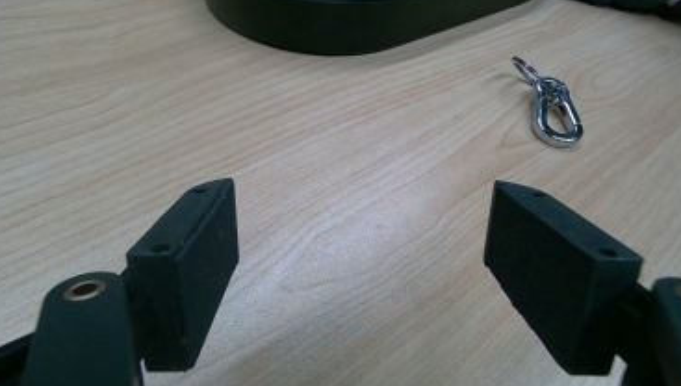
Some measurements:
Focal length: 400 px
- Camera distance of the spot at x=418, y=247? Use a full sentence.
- The range from the camera to the spot at x=418, y=247 is 152 mm.
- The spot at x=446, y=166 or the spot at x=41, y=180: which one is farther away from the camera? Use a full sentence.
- Comparing the spot at x=446, y=166 with the spot at x=41, y=180, the object at greater depth is the spot at x=446, y=166.
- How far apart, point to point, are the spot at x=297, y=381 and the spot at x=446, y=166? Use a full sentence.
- A straight line from the spot at x=297, y=381 to the spot at x=446, y=166 would be 111 mm long.
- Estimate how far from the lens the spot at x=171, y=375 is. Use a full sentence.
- Relative to the camera, the spot at x=171, y=375 sits at a depth of 110 mm.
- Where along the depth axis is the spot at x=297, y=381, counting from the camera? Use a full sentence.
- The spot at x=297, y=381 is at a depth of 115 mm.
